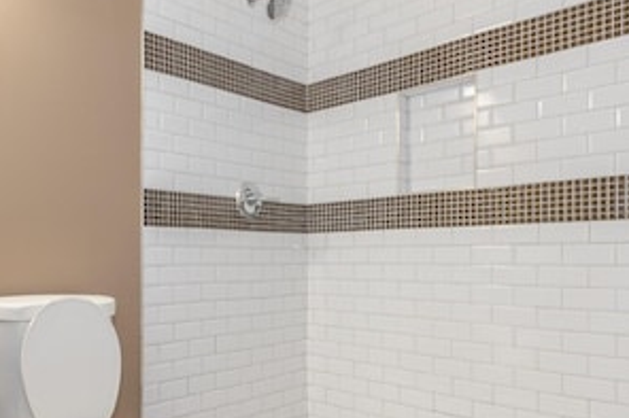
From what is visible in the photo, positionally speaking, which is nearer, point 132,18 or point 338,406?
point 132,18

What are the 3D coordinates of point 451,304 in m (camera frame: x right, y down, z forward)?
(0.52, 0.39, 2.51)

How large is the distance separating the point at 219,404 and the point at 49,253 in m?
1.01

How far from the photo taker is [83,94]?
6.62 feet

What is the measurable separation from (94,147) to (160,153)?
0.30 m

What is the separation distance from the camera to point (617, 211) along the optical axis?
2.19 metres

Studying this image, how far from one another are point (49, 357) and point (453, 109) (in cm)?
184

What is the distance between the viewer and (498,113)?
96.5 inches

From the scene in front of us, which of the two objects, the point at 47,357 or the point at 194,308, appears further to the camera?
the point at 194,308

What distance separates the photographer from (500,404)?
2370 millimetres

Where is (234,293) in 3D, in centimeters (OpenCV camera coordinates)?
(-36, 37, 255)

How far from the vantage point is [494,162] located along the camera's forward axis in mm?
2455

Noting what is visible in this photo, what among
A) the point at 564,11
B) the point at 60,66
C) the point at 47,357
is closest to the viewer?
the point at 47,357

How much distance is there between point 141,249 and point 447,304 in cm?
124

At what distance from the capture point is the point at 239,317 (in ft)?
8.40

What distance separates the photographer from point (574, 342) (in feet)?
7.36

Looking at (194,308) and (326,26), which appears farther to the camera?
(326,26)

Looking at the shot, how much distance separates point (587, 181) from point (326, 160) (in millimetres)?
1099

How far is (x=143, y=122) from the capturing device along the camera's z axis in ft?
7.27

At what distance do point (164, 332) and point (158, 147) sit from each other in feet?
2.37

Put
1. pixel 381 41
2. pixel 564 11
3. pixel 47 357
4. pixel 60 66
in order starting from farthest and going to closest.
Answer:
pixel 381 41 > pixel 564 11 > pixel 60 66 > pixel 47 357

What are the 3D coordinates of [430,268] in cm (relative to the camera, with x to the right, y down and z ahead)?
(45, 25, 257)

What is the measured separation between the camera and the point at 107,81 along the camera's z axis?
2.10 m
